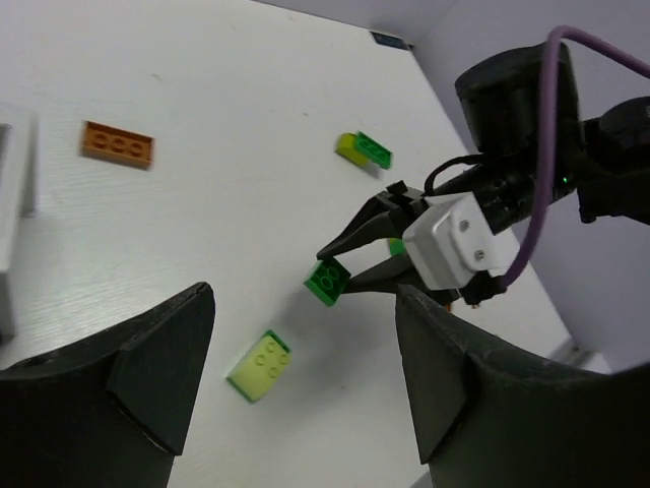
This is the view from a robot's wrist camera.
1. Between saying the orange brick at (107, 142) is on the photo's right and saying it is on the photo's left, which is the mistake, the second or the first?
the first
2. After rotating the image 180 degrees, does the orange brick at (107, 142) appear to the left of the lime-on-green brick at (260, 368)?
no
